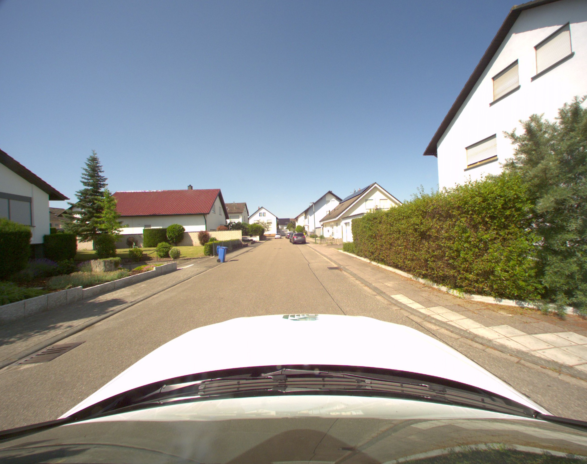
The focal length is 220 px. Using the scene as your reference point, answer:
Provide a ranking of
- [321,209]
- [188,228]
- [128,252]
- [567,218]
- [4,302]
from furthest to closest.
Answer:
[321,209], [188,228], [128,252], [4,302], [567,218]

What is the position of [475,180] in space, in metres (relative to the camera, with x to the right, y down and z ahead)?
(3.57, -0.99, 4.39)

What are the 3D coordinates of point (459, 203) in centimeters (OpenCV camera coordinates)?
(308, -51, 419)

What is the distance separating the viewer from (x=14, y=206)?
1167 cm

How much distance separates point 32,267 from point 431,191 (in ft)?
40.1

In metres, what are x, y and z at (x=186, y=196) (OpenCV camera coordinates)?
(-15.91, -4.81, 31.33)

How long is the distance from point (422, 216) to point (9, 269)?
480 inches

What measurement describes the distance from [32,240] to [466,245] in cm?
1233

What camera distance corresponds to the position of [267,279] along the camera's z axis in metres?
7.30

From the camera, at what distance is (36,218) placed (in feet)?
42.0

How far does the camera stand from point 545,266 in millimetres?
3643

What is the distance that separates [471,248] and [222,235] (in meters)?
24.7

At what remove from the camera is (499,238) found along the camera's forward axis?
4153mm

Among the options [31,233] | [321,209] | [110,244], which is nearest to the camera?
[31,233]

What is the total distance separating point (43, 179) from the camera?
42.2ft

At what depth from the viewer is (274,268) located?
947 cm

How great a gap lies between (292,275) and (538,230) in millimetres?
5988

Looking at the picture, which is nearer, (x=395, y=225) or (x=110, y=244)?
(x=395, y=225)

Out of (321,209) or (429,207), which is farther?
(321,209)

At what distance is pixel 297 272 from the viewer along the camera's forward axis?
26.9 ft

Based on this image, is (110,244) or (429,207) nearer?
(429,207)

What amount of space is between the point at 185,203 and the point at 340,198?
37211 mm

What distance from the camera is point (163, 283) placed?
291 inches
